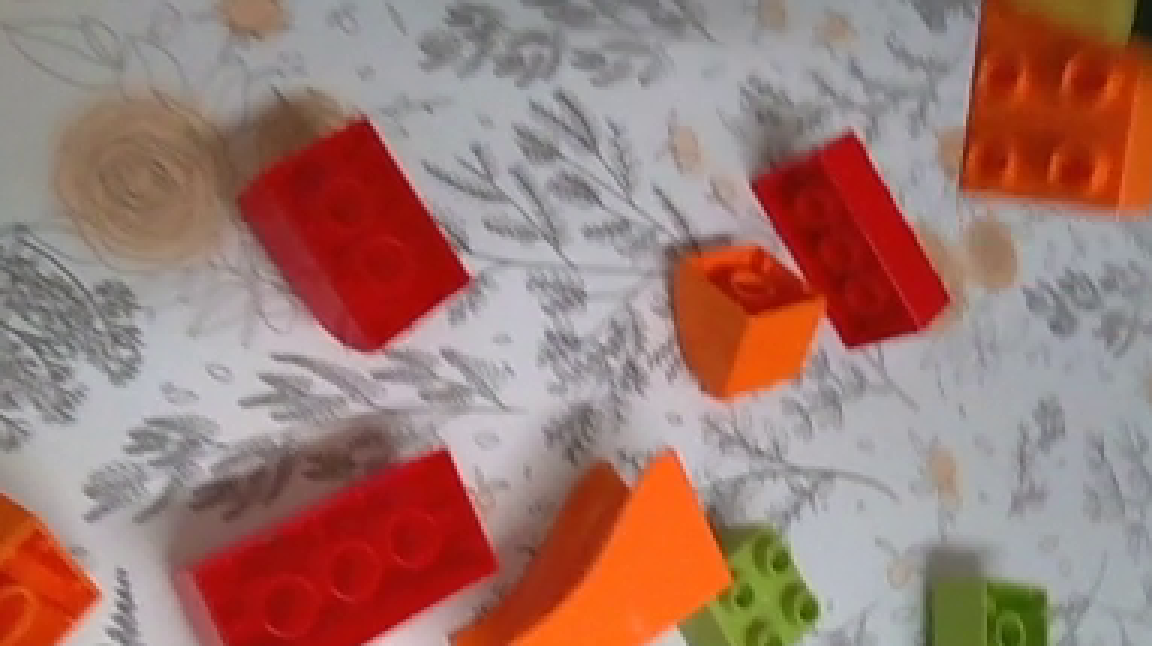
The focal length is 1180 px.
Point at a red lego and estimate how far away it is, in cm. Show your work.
Position in the image: (335, 575)
Opposite edges: (204, 645), (474, 512)
Size in pixels = √((474 - 204)² + (645 - 512)²) = 301 px
Actual size ≈ 6.5 cm
Depth = focal length × actual size / size in pixels = 1180 × 6.5 / 301 = 25.5 cm
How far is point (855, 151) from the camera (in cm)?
35.4
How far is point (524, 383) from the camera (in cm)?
31.1
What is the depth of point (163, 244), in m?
0.27
